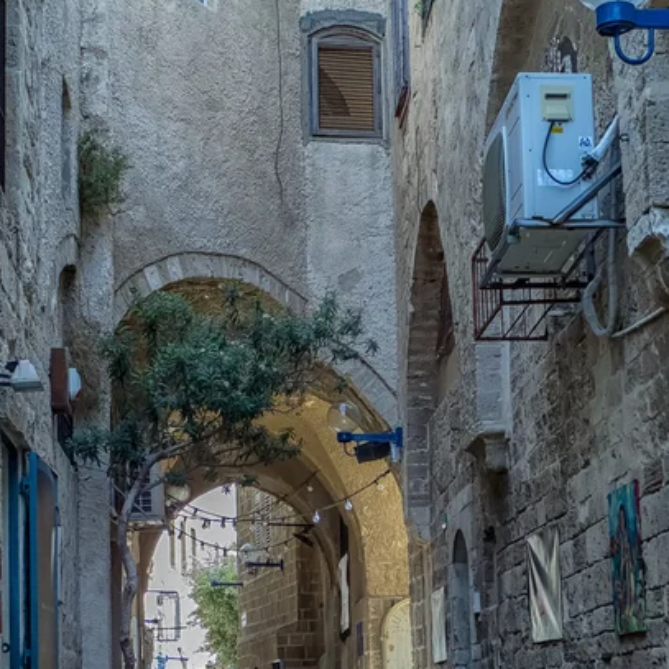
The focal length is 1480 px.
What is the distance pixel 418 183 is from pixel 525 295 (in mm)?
4276

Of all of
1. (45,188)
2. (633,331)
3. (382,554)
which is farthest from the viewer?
(382,554)

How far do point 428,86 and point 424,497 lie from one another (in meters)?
3.58

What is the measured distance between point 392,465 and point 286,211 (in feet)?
8.62

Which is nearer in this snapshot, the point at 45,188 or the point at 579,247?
the point at 579,247

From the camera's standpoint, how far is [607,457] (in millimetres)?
6654

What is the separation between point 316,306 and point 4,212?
717 cm

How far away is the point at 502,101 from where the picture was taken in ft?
29.6

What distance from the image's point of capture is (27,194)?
25.5ft

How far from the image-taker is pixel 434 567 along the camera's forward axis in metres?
12.5

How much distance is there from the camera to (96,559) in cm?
1117

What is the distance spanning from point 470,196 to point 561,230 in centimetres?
337

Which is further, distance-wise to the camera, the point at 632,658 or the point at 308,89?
the point at 308,89

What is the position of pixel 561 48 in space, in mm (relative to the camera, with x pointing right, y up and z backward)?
(1196, 1507, -7870)

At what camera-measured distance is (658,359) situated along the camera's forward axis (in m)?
5.86

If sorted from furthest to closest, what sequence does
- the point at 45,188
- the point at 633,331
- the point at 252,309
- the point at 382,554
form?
the point at 382,554, the point at 252,309, the point at 45,188, the point at 633,331

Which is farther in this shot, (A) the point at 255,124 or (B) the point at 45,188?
(A) the point at 255,124

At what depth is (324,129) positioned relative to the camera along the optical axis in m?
14.6

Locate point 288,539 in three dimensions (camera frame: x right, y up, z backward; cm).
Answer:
(-72, -319, -2292)

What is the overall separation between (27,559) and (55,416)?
2133 millimetres

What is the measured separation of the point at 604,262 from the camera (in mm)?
6557

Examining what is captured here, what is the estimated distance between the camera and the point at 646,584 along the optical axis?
19.7 ft

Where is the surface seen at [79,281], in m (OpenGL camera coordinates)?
(-2.02, 0.42, -11.79)
